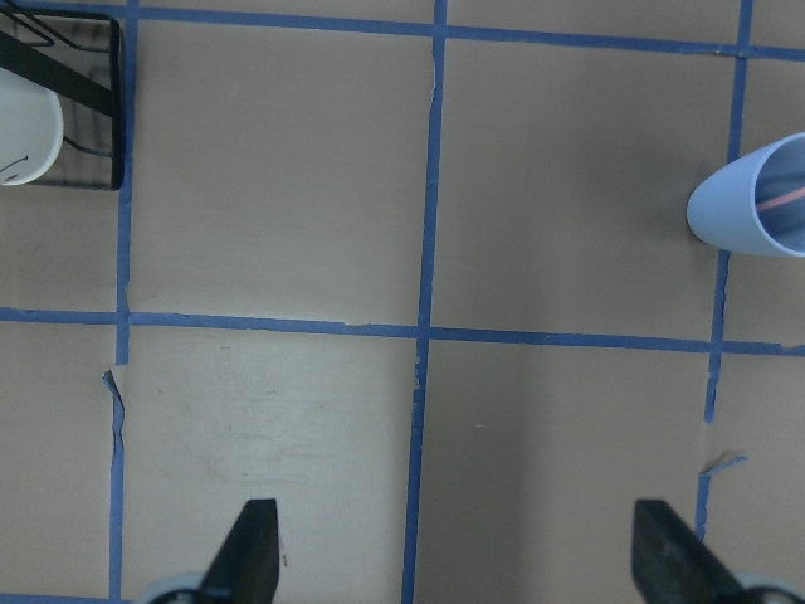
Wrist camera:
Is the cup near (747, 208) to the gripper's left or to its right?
right
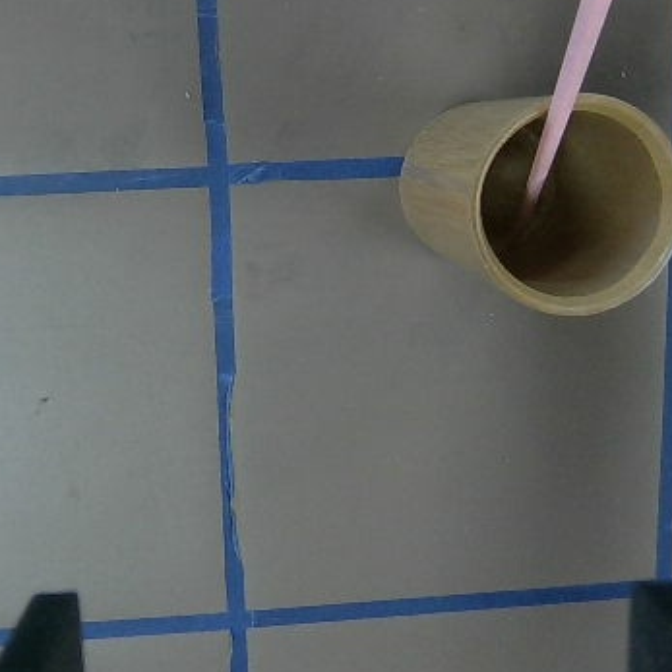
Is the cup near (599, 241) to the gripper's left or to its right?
right
